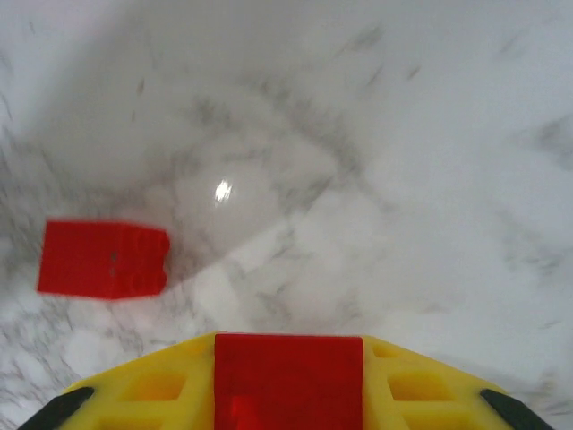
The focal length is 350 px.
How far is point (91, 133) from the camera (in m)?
0.188
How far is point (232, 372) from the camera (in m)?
0.068
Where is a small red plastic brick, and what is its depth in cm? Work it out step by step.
Location: (92, 259)
Edge pixels: (100, 298), (108, 223)
Apparent span = √((108 - 100)² + (298 - 223)²) = 75 px
Actual span ≈ 3.0 cm
Distance from the camera = focal length × actual span / apparent span = 350 × 3.0 / 75 = 14.0 cm
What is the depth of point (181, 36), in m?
0.183
